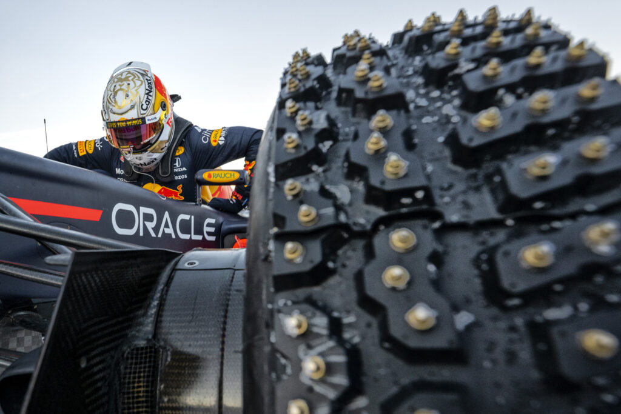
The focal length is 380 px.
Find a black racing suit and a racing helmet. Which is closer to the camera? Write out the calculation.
Black racing suit: pixel (182, 160), depth ~ 132.8 cm
Racing helmet: pixel (137, 114), depth ~ 114.7 cm
Depths: 114.7 < 132.8
Answer: racing helmet
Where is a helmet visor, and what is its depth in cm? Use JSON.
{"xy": [134, 132], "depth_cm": 114.5}
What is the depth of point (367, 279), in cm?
35.3
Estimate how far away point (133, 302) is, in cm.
45.4
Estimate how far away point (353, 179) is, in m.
0.382
